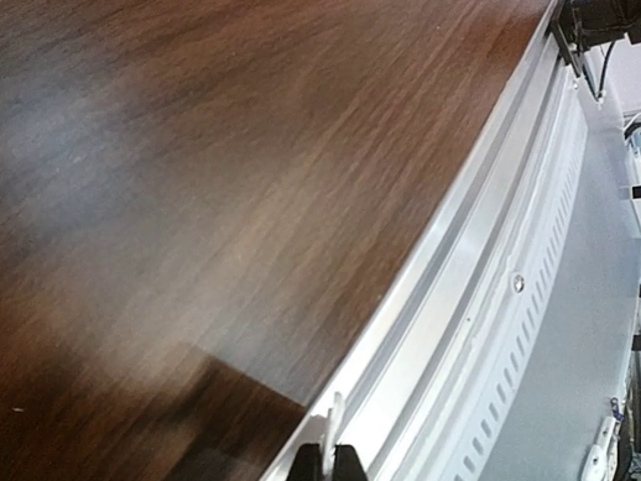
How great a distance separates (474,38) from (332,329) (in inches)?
7.88

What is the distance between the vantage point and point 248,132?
122mm

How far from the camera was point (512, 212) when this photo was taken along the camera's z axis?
0.761ft

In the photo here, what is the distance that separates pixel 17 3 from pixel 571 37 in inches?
18.89

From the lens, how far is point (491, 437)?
20.3 cm

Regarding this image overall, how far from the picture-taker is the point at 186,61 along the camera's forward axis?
109 millimetres

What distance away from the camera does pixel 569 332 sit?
293mm

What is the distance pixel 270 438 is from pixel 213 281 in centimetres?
5.3

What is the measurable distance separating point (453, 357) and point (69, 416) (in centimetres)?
15.8

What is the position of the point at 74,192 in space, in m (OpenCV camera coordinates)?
(-0.060, -0.012, 0.089)

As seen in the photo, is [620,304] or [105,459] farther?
[620,304]

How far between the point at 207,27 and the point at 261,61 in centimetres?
2.1

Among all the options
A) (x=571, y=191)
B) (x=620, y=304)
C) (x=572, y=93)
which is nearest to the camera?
(x=571, y=191)

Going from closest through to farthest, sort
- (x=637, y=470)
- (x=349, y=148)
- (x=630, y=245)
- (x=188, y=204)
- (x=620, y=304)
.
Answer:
(x=188, y=204) → (x=349, y=148) → (x=620, y=304) → (x=630, y=245) → (x=637, y=470)

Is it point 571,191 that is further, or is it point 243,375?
point 571,191

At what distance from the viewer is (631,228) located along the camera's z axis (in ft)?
1.790

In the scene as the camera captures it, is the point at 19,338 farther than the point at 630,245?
No

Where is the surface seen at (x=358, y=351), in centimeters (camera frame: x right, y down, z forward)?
(1.3, 4.0, 14.5)

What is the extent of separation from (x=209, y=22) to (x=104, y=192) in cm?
6.2

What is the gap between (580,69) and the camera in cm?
37.9

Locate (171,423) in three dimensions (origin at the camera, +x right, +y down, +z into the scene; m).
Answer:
(-0.040, 0.049, 0.100)

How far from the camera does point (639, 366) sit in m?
0.529

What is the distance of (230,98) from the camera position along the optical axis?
119 mm
